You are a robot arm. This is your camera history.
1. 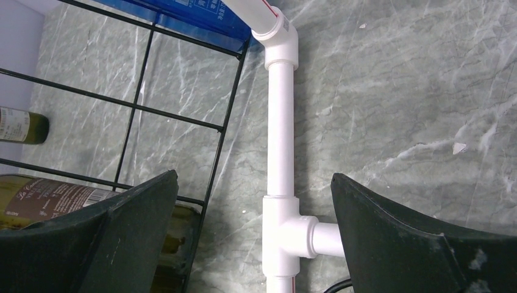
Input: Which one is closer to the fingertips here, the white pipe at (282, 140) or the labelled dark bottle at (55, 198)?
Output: The white pipe
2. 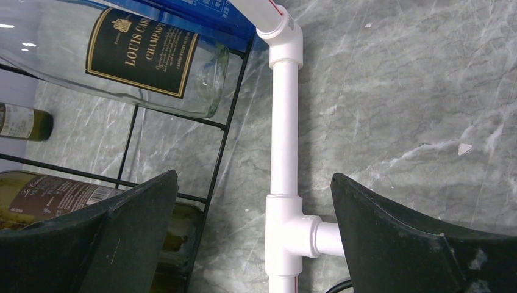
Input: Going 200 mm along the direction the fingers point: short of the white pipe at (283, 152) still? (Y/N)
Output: N
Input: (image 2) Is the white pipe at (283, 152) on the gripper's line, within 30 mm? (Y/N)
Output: N
